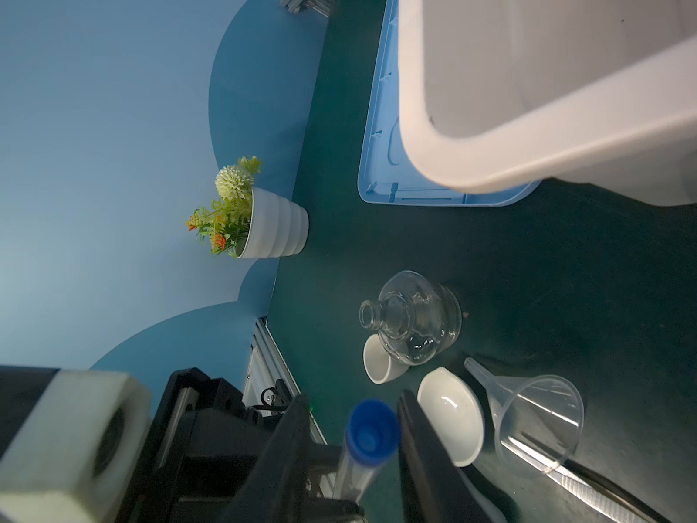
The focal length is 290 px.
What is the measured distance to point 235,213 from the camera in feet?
1.631

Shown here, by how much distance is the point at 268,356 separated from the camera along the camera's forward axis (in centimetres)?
66.2

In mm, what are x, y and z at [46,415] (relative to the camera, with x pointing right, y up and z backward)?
(-72, -34, -73)

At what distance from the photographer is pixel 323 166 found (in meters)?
0.546

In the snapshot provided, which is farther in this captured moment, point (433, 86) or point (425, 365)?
point (425, 365)

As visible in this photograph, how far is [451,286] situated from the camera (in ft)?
0.937

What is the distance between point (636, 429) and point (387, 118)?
35.9 centimetres

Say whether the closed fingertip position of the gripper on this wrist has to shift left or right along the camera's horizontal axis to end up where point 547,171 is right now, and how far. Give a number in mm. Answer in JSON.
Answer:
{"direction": "right", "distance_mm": 49}

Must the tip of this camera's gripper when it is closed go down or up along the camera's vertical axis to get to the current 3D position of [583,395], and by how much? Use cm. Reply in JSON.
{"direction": "down", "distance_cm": 3.8}

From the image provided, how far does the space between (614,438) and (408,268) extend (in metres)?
0.199

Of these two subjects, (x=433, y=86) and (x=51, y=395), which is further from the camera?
(x=433, y=86)

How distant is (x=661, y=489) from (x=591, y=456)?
0.030 meters

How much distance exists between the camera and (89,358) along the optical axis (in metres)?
0.610

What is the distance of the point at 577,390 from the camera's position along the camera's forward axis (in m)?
0.191

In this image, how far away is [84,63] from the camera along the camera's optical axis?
1.544 feet

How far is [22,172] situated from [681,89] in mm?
752

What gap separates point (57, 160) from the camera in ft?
1.623

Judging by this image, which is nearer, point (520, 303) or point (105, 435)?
point (105, 435)

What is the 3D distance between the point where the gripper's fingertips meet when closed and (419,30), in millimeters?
126

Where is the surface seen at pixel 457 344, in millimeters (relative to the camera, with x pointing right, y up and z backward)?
(100, -70, -275)

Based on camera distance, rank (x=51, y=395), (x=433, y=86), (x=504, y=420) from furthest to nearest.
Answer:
(x=504, y=420) > (x=433, y=86) > (x=51, y=395)

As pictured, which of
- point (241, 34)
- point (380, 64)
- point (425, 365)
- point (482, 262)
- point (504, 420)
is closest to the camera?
point (504, 420)

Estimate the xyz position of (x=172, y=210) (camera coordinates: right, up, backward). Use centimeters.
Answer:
(-36.3, 10.1, -59.8)

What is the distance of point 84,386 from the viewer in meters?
0.081

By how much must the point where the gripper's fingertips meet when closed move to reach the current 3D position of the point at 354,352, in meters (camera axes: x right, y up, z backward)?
(0.010, -0.071, -0.311)

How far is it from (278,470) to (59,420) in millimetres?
56

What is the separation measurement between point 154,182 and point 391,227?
1.623 ft
